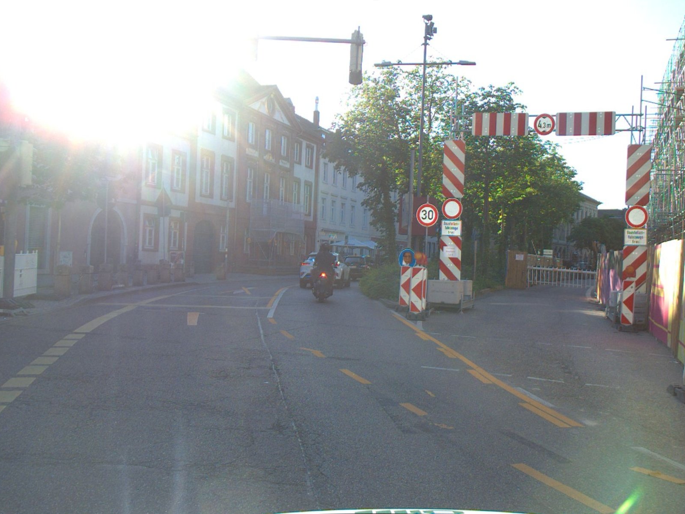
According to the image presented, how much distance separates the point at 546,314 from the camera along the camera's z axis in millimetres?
18687

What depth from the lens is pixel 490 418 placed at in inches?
249

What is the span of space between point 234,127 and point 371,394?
136ft

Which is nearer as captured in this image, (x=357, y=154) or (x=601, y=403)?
(x=601, y=403)

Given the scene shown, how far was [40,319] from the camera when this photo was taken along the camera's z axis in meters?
12.8

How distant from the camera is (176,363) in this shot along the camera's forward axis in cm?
877

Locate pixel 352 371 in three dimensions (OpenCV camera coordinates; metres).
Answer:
(0.13, 1.34, 8.51)

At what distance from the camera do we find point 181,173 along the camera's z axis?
41.3 metres

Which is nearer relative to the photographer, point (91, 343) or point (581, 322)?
point (91, 343)

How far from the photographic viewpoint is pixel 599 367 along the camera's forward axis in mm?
9566

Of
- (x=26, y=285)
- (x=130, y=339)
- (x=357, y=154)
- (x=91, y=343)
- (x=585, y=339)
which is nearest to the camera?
(x=91, y=343)

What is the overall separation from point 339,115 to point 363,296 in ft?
50.3

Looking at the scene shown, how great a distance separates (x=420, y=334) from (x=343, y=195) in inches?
2131

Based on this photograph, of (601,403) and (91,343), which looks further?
(91,343)

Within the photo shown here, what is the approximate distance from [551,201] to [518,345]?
52.1 metres

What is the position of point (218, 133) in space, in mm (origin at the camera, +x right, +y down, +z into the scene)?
(-7975, -7590, 45008)

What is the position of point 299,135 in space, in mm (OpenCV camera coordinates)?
(-3442, -9446, 56336)

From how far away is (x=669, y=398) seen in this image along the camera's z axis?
7629 millimetres

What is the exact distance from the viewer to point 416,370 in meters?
8.71

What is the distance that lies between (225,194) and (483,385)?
39.7 meters

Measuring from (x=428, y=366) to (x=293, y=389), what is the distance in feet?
8.21

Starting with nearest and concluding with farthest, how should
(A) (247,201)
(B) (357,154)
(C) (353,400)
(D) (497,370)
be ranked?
(C) (353,400) < (D) (497,370) < (B) (357,154) < (A) (247,201)

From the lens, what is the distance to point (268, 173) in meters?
51.7
